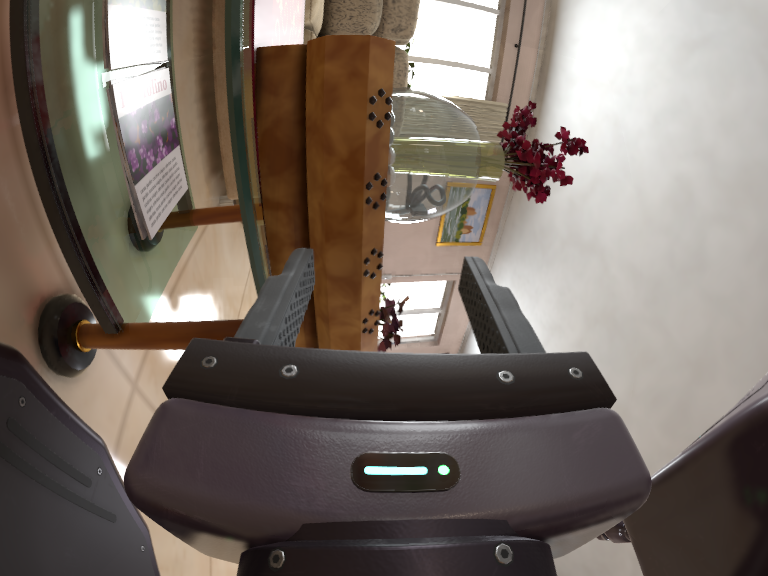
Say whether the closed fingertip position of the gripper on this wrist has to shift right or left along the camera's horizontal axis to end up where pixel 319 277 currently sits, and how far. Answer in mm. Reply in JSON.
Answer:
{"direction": "left", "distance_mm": 56}

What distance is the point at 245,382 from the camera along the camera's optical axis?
0.066 meters

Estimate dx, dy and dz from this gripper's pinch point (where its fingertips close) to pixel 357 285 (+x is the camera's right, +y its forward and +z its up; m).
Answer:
(-0.023, 0.097, -0.008)

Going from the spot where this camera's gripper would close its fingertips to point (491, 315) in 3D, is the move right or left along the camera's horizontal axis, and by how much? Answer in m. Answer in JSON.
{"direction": "right", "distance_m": 0.038}

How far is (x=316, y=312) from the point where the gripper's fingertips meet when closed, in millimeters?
152

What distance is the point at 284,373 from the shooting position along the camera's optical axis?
0.226 ft

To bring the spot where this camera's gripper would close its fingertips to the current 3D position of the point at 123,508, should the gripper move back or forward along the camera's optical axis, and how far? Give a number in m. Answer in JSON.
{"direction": "forward", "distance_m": 0.042}

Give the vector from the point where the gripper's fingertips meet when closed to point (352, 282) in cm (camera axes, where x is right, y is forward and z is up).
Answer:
(-2.7, 9.6, -0.5)

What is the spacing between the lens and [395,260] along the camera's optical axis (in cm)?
381.4

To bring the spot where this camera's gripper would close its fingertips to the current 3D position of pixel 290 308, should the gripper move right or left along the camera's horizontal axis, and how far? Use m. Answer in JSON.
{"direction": "left", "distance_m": 0.037}

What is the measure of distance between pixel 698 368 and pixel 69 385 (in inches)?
104.75

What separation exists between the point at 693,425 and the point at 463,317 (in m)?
3.537

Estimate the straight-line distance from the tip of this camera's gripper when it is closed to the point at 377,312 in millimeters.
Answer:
133

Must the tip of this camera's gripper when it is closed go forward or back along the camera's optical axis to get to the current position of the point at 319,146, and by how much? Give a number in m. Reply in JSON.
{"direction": "forward", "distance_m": 0.040}

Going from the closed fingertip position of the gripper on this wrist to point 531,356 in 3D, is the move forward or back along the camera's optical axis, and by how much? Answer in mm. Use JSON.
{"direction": "back", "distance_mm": 86}

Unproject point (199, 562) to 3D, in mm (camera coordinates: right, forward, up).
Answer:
(-579, 645, -862)

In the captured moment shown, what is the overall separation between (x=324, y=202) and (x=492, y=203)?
360.5 cm

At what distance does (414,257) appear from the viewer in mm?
3831

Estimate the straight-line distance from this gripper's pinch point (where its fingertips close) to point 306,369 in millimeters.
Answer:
99

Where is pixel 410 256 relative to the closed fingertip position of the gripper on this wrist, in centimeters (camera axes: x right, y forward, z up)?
(31.0, 364.8, 36.1)
